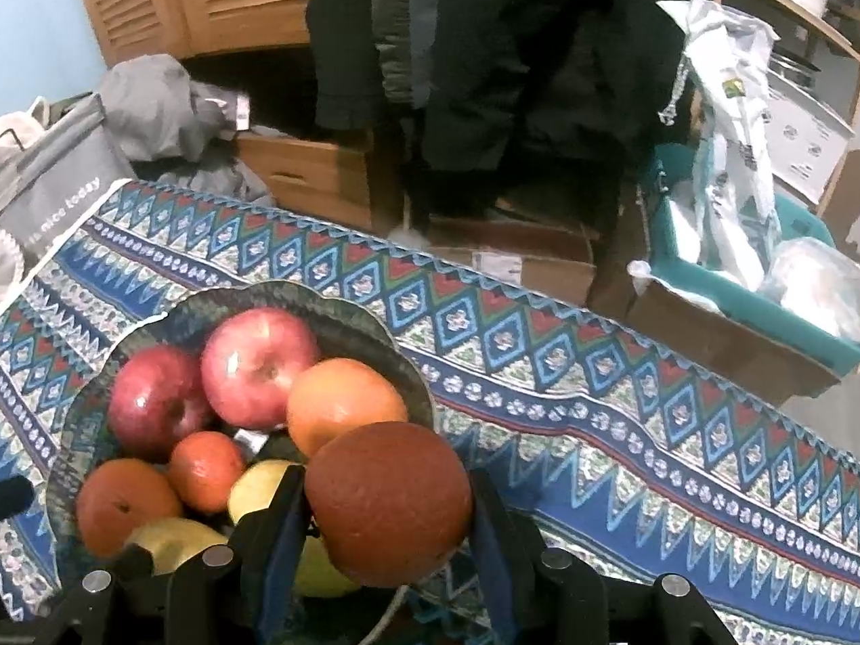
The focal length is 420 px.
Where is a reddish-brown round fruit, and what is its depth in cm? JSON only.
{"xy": [387, 491], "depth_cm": 9.5}
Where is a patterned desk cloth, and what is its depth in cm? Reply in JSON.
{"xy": [646, 466], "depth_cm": 20.3}
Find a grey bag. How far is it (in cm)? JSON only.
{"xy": [63, 172], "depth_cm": 35.4}
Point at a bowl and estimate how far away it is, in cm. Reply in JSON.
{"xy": [322, 631], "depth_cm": 16.1}
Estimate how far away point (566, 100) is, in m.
0.406
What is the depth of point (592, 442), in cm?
20.1
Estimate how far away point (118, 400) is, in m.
0.210
